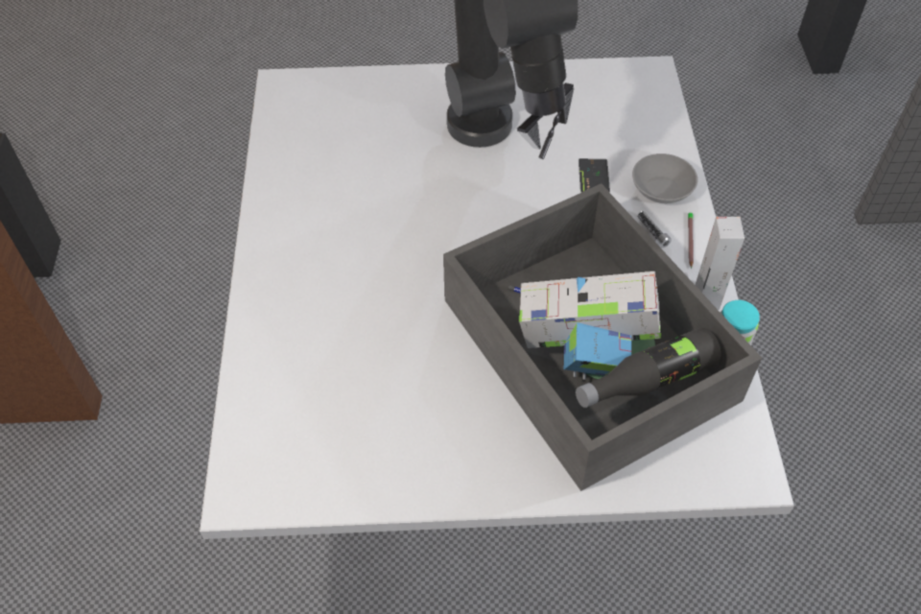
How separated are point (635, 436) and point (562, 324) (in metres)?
0.20

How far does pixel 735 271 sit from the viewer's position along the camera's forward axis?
8.852 ft

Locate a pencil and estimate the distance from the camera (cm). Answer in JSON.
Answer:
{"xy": [691, 239], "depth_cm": 166.0}

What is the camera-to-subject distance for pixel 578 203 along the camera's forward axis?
1.57 meters

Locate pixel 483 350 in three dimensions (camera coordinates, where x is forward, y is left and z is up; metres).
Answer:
(1.522, -0.036, -0.069)

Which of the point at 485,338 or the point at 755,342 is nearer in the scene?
the point at 485,338

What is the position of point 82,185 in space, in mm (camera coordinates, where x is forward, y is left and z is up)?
(2913, 1146, 367)

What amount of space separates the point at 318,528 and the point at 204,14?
8.363 feet

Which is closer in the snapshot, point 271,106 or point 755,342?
point 271,106

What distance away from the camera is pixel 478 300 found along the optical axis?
56.85 inches

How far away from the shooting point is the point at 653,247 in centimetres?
150.5

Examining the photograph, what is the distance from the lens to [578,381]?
1.50 meters

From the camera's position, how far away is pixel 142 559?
220.3cm

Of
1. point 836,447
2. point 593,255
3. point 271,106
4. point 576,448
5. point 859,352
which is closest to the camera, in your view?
point 576,448

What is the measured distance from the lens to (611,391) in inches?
53.30

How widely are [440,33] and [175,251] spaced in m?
1.24

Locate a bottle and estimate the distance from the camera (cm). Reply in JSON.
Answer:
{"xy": [655, 367], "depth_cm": 136.9}

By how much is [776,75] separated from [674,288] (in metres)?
1.99

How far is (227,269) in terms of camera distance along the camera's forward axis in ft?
8.90
